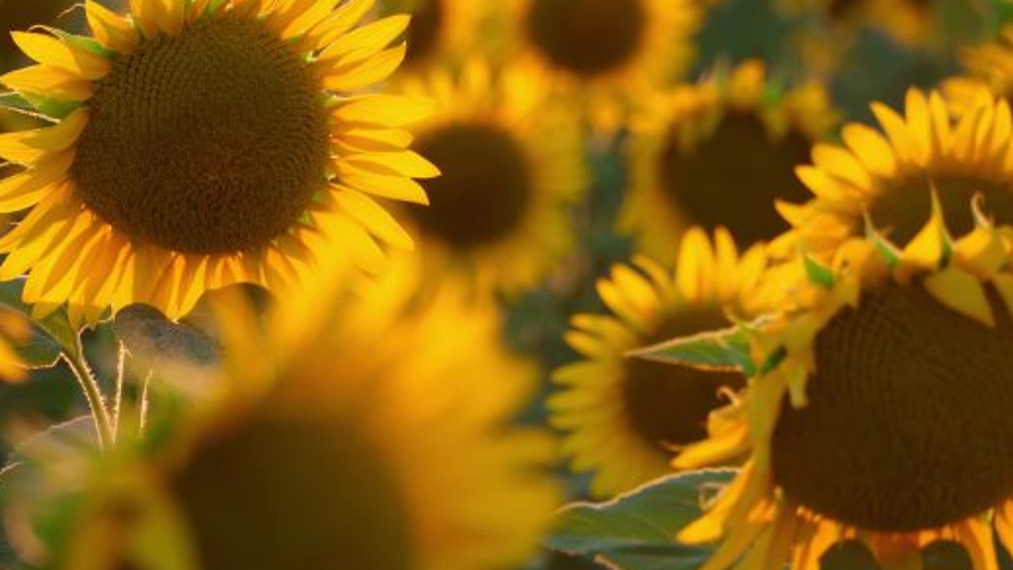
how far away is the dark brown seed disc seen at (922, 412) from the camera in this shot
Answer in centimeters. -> 110.1cm
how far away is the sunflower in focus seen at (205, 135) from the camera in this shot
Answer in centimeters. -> 115.8cm
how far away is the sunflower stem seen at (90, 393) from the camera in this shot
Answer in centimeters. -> 111.6cm
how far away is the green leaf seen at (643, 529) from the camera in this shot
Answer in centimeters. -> 118.0cm
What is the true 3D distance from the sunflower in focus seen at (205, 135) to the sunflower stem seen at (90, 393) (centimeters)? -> 13.7cm
